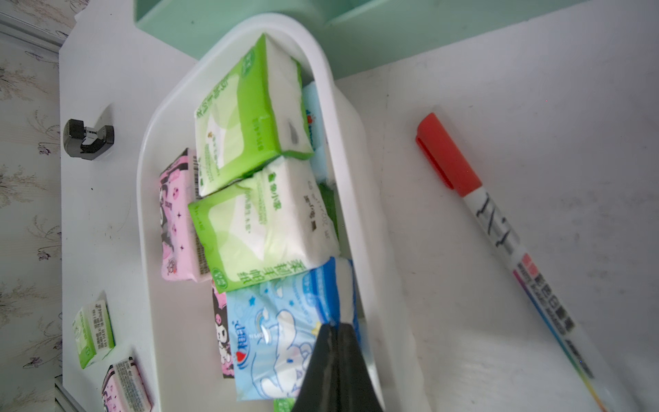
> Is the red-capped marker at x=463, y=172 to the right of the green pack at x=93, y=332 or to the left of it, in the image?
Right.
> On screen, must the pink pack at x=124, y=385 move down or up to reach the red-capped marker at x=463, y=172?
Up.
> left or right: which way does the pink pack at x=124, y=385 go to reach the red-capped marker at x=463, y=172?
Right.
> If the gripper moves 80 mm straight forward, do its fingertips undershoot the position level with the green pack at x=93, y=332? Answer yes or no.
Yes.
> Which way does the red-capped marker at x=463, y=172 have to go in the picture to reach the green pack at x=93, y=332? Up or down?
Down.
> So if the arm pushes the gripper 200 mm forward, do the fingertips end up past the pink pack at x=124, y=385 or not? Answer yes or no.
Yes.
